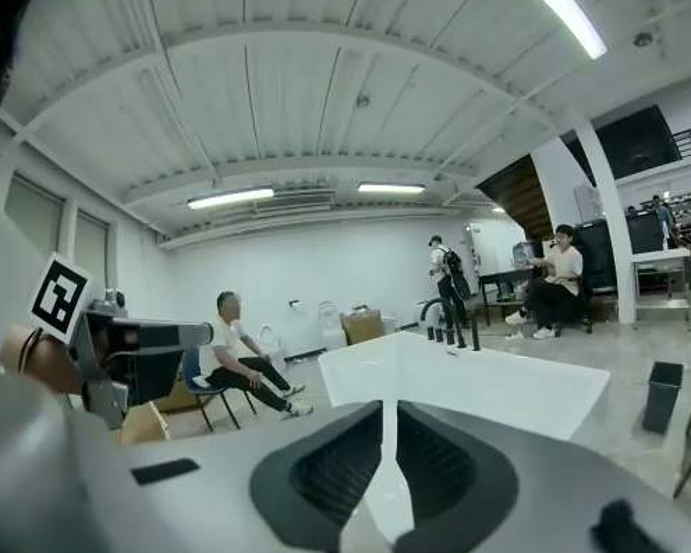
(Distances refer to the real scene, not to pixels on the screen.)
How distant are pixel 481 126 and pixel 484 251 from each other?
358.2 cm

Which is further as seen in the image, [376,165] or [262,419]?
[376,165]

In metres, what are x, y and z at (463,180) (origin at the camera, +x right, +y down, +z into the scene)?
(2.288, -2.016, 3.687)

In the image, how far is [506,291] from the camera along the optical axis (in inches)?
131.62

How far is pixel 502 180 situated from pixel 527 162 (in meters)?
0.695

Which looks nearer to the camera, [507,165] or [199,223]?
[507,165]

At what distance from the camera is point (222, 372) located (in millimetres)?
1737

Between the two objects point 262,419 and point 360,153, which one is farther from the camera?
point 360,153

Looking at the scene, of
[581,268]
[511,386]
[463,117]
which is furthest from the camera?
[463,117]

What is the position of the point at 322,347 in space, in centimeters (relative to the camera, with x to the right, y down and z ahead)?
(-48.6, 140.3, 409.4)

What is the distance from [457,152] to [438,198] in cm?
217.6

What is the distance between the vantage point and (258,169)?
2.645 metres

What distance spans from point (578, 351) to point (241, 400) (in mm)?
3896

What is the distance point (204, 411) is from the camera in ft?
5.587

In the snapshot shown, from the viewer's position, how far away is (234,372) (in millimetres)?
1749

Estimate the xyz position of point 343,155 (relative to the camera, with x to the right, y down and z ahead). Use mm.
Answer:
(-77, -1754, 2906)

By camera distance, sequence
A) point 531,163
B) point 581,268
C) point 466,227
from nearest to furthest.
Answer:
point 581,268 < point 531,163 < point 466,227

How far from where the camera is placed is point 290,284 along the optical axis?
4.164 meters

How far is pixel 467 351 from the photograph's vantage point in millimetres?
891

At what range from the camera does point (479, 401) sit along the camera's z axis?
0.801 metres

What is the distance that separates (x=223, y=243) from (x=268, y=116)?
2779mm

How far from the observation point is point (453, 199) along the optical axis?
14.404ft

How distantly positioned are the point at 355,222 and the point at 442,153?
2.218 m
